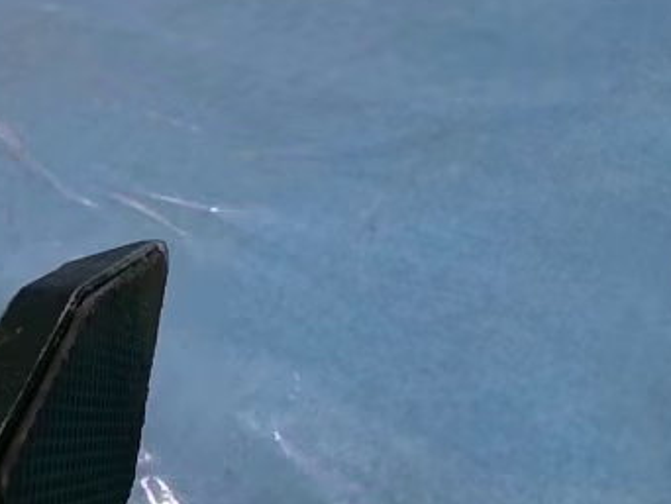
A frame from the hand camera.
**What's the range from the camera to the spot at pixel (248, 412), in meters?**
0.174 meters

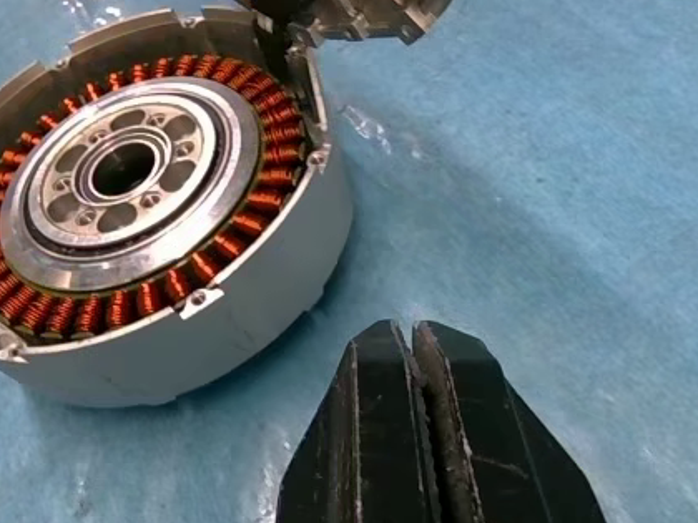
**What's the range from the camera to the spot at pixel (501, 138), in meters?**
0.155 meters

